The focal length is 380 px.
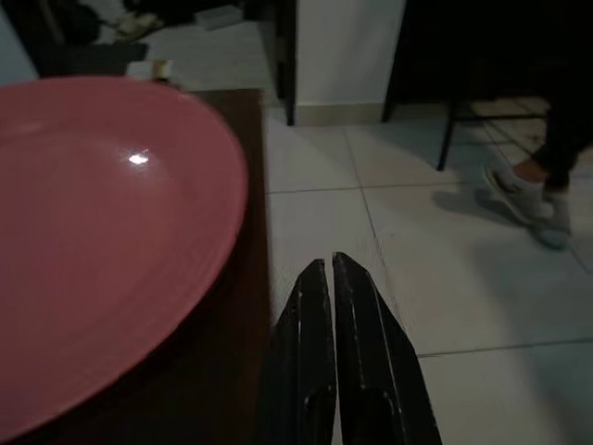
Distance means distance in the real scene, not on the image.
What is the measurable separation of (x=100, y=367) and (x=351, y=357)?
0.322 feet

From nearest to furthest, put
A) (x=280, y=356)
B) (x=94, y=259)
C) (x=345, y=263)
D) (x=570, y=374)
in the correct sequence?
(x=280, y=356) → (x=345, y=263) → (x=94, y=259) → (x=570, y=374)

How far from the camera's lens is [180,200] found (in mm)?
194

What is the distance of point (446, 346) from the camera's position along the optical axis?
884 mm

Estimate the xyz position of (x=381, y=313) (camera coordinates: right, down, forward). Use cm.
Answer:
(1.7, 1.9, 7.8)

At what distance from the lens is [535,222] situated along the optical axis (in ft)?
3.41

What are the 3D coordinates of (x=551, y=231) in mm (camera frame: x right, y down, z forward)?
(684, 22, 1018)

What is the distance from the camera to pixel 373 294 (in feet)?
0.28

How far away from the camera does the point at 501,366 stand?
2.815 feet

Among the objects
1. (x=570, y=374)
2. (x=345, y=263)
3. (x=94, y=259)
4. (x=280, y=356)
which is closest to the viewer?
(x=280, y=356)

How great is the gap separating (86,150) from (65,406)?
6.12 inches

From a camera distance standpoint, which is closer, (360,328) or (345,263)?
(360,328)

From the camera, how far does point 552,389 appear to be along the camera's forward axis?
32.94 inches

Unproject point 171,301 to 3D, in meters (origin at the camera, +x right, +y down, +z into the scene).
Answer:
(-0.048, 0.029, 0.141)

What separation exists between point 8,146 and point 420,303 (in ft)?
2.95

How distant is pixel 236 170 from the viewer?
0.19 metres

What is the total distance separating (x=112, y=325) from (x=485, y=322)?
952mm

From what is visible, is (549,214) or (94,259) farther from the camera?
(549,214)

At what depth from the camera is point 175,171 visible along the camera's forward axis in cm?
20.7

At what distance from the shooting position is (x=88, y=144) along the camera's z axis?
225 mm

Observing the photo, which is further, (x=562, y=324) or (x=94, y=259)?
(x=562, y=324)

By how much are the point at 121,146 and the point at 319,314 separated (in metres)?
0.19
